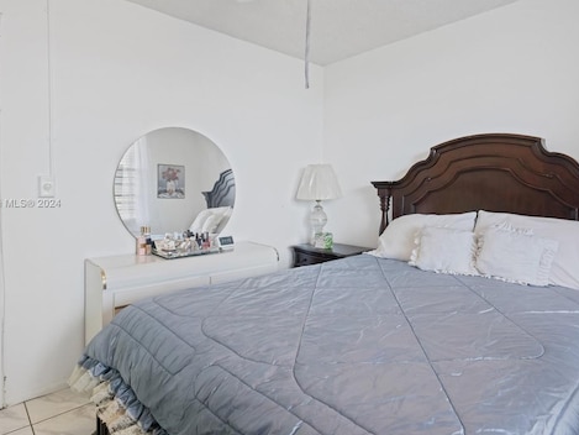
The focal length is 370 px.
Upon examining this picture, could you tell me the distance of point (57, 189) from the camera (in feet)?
7.57

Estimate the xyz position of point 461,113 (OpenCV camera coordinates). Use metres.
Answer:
(1.30, -0.79, 2.75)

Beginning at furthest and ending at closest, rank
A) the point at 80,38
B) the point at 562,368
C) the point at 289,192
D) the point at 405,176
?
the point at 289,192
the point at 405,176
the point at 80,38
the point at 562,368

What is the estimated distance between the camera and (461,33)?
271 centimetres

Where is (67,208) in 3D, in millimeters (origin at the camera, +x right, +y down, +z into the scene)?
(-1386, -62, 2350)

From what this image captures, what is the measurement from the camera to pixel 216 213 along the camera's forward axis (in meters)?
3.04

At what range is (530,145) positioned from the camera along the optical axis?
235cm

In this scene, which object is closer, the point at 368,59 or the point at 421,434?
the point at 421,434

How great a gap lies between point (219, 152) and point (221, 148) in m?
0.05

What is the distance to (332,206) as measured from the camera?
377cm

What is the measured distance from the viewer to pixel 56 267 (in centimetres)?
233

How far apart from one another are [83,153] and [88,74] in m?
0.51

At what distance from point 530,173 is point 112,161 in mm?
2750

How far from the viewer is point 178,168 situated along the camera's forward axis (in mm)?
2814

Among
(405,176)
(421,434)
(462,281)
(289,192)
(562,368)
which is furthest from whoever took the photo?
(289,192)

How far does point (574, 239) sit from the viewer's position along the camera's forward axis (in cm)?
191

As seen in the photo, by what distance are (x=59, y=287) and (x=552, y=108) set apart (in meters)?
3.31

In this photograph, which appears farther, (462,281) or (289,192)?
(289,192)

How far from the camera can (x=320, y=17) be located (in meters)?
2.70

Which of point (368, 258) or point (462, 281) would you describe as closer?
point (462, 281)

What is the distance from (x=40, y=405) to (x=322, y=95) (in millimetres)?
3352

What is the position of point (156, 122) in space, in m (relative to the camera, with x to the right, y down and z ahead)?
(-0.97, -0.69, 2.69)

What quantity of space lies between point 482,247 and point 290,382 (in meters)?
1.64
